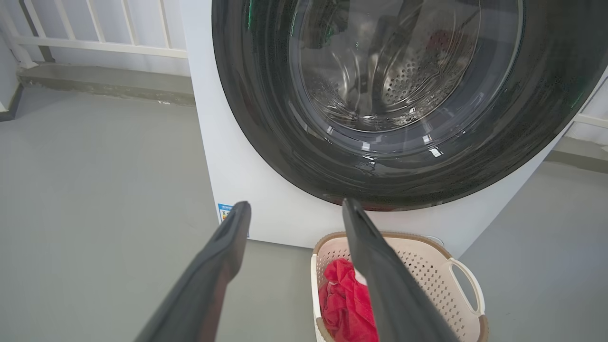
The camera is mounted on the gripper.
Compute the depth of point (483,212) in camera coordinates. From the viewpoint of this photo, point (483,212) is 17.1 inches away.
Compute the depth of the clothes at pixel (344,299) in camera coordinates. From the viewpoint of this photo, the clothes at pixel (344,299) is 16.5 inches away.
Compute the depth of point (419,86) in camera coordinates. From the viewpoint of this photo, point (419,86) is 13.3 inches away.
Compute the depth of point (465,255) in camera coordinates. From the viewpoint of this photo, point (465,255) is 23.4 inches away.
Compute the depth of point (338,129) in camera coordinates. From the viewpoint of this photo, point (338,129) is 15.0 inches away.
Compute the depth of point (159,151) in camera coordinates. From the viewpoint of this photo, point (159,151) is 33.4 inches away.
